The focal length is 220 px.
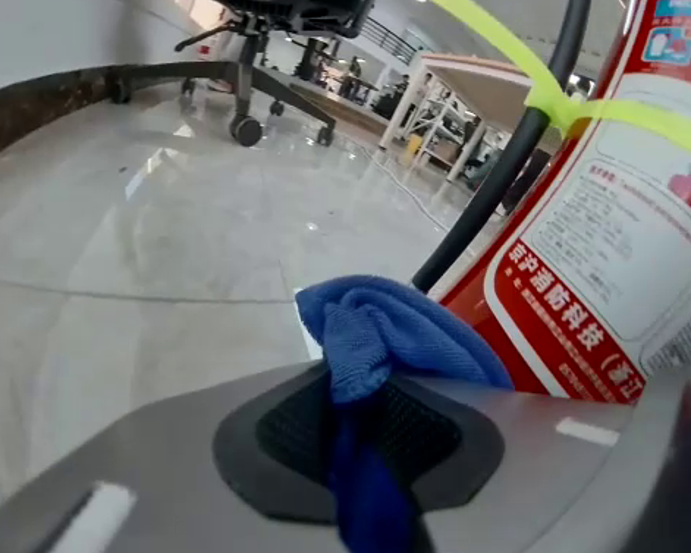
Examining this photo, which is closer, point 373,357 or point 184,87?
point 373,357

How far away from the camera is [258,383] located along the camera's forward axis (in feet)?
0.255

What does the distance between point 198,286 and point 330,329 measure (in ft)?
0.384

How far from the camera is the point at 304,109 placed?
1.911 ft

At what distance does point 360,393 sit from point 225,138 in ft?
1.710

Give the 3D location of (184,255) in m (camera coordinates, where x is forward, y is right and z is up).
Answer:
(0.165, -0.137, 0.015)

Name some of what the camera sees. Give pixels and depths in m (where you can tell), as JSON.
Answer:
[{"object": "white label", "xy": [622, 308]}, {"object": "blue cloth", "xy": [388, 329], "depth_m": 0.101}]

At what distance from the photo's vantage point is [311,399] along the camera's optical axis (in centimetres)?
8.3

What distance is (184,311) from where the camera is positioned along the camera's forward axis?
135mm

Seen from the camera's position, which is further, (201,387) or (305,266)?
(305,266)

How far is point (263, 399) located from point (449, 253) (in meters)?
0.117

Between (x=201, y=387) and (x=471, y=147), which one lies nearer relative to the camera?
(x=201, y=387)

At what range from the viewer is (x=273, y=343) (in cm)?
15.2

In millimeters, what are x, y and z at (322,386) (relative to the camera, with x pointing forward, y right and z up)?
(91, -10, -47)

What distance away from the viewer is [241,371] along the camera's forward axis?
0.421ft

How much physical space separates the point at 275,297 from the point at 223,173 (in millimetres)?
231

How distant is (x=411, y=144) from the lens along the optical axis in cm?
309.1

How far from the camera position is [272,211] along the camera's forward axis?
0.872ft
